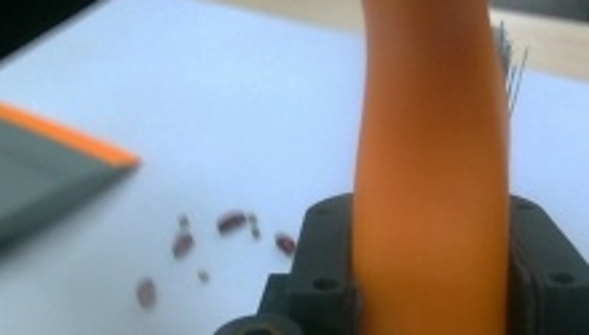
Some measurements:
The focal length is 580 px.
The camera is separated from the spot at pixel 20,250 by 0.36 meters.
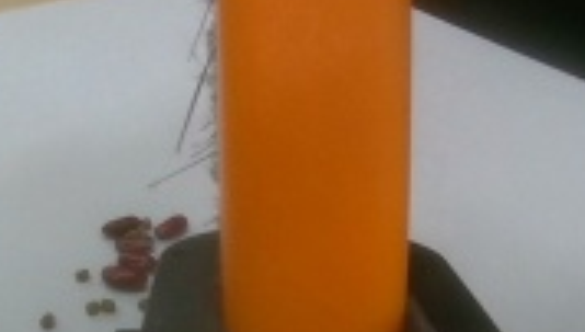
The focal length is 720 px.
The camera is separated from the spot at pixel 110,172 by 0.30 meters.
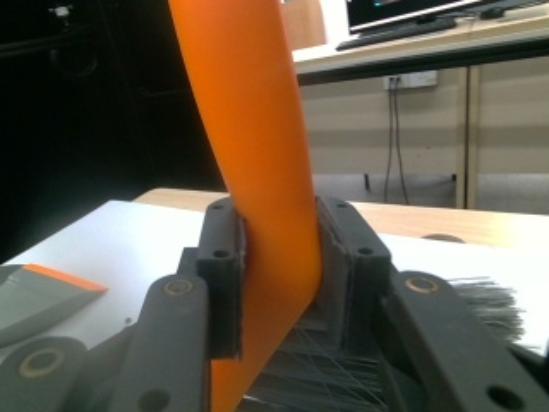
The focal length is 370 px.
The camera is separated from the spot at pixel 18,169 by 1.18 meters.
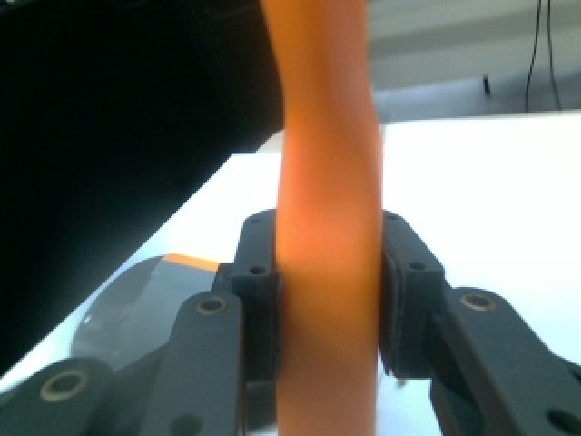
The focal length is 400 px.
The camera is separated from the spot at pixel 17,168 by 0.97 meters.
